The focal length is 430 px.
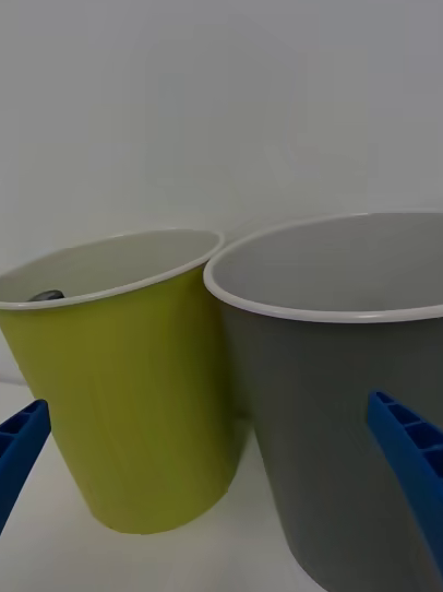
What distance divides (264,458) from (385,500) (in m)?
0.088

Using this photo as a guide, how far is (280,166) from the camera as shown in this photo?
0.366 meters

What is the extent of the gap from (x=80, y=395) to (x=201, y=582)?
0.169 m

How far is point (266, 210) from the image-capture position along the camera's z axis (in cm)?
38.9

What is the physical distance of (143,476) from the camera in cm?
34.2

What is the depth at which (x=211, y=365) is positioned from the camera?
35.5 centimetres

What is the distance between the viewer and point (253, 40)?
0.334 m

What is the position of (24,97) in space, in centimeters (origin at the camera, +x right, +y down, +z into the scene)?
(-20.8, -21.0, 43.8)

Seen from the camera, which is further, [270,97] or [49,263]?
[49,263]

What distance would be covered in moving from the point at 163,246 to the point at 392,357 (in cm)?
27.8

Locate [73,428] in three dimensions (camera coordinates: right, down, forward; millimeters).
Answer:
(-112, 101, 323)

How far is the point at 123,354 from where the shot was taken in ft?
0.968

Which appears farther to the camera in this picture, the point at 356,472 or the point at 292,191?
the point at 292,191

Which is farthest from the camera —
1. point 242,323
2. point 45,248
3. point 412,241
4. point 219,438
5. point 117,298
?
point 45,248

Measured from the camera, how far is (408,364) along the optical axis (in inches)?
7.79

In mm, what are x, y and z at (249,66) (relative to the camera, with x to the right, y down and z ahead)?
(23, -186, 342)

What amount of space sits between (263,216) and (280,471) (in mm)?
216

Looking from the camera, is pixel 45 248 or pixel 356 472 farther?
pixel 45 248

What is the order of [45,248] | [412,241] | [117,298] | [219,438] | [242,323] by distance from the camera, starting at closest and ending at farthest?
[242,323] < [117,298] < [412,241] < [219,438] < [45,248]

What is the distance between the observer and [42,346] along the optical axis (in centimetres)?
29.2

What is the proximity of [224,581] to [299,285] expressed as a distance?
23.4 cm

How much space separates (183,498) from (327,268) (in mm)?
230

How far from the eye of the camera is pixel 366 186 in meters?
0.349
